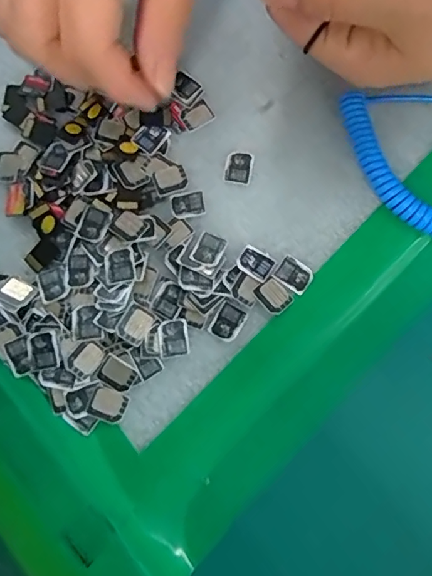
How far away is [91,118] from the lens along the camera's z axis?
0.227m

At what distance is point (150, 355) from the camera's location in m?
0.208

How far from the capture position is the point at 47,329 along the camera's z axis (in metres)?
0.208

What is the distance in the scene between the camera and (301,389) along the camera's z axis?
21.0 cm

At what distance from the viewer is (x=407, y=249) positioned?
21.0 cm

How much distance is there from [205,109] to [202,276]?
79 mm

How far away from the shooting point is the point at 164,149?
0.224 meters

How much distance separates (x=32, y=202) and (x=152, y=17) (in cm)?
9.4

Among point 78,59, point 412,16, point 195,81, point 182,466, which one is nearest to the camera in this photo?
point 412,16

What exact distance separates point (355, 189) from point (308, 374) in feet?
0.272

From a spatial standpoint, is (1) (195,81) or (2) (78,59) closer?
(2) (78,59)

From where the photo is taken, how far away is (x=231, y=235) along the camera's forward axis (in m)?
0.215

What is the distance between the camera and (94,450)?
0.207m

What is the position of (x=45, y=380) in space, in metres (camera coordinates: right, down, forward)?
(-0.068, 0.036, 0.209)

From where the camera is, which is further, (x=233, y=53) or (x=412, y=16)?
(x=233, y=53)

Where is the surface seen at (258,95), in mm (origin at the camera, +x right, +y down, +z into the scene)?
(20, -91, 227)

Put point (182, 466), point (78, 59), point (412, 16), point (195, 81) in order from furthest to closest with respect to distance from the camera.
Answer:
1. point (195, 81)
2. point (182, 466)
3. point (78, 59)
4. point (412, 16)

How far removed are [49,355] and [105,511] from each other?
63 mm

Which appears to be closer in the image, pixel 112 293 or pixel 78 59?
pixel 78 59

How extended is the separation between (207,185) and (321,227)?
54mm

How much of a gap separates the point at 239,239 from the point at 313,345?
0.055m

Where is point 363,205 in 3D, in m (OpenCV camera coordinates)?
(0.065, -0.037, 0.214)

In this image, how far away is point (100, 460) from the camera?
20.5 centimetres
